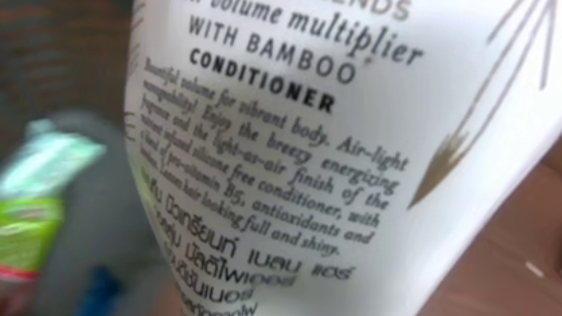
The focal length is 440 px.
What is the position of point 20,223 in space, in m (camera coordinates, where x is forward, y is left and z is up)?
(0.433, 0.262, -0.066)

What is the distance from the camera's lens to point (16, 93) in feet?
1.459

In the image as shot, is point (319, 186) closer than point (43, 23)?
Yes

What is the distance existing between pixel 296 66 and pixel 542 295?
0.682 meters

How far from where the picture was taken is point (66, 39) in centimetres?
42.1

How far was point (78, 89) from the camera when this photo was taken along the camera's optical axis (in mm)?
486

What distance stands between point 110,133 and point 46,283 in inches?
7.29

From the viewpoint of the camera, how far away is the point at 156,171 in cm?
5.8

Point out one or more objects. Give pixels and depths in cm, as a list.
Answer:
- white conditioner tube (291, 188): 5.0 cm

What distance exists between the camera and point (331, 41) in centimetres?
4.7

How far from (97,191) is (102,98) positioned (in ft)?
0.357

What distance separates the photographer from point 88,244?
1.587 feet

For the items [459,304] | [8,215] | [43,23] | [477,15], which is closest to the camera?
[477,15]

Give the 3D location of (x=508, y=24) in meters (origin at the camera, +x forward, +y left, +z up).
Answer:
(0.045, -0.023, 0.013)

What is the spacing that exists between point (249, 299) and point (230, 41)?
0.032 meters

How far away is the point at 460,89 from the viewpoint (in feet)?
0.153

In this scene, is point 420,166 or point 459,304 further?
point 459,304

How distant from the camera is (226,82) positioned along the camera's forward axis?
0.052 meters
